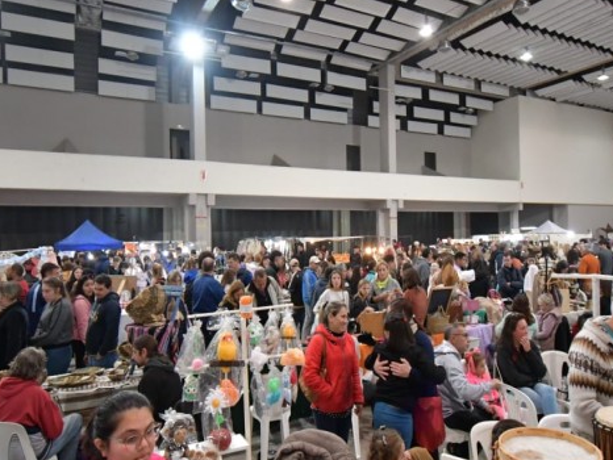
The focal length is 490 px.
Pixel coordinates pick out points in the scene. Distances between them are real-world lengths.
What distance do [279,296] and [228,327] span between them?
2.31 meters

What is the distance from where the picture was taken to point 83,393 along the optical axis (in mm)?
4033

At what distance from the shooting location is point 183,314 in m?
5.71

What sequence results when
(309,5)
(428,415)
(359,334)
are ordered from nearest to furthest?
(428,415) → (359,334) → (309,5)

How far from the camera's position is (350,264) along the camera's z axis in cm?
941

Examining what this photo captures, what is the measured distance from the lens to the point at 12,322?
437cm

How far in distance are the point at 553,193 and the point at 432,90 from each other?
21.6ft

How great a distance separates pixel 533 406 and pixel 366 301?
306 cm

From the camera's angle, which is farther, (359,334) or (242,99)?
(242,99)

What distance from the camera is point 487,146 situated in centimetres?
1975

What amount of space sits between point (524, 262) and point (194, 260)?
6782mm

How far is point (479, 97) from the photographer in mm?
18465

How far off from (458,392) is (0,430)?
2980 millimetres

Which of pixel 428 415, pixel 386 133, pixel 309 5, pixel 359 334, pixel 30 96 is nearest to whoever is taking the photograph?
pixel 428 415

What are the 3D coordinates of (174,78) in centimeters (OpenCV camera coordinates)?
(-386, -444, 1452)

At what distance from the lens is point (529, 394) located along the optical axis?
3.65 metres

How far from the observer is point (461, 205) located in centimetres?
1911

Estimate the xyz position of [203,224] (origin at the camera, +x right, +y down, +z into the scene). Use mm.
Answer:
(-2630, -144, 12634)

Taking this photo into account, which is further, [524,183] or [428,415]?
[524,183]

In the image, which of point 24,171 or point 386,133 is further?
point 386,133

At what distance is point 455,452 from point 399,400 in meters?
1.19

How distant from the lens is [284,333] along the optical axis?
4.04 metres

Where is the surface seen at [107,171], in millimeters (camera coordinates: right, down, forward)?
(-4618, -1353, 11527)
